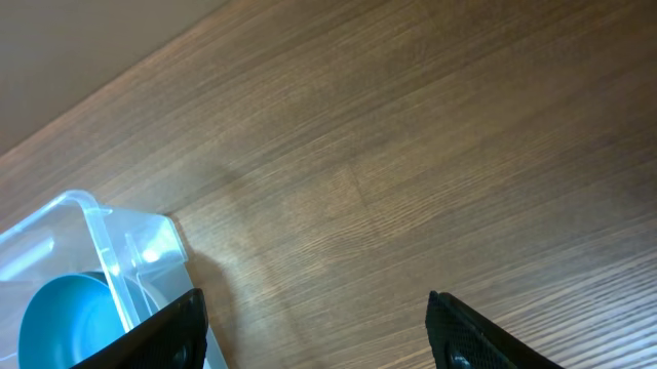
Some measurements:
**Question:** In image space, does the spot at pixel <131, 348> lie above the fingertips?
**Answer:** no

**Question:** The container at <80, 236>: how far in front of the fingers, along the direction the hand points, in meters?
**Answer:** 0.252m

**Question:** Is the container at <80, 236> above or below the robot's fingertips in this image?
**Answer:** above

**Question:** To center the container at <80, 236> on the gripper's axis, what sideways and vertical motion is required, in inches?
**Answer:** left: 11.4in, then down: 5.8in

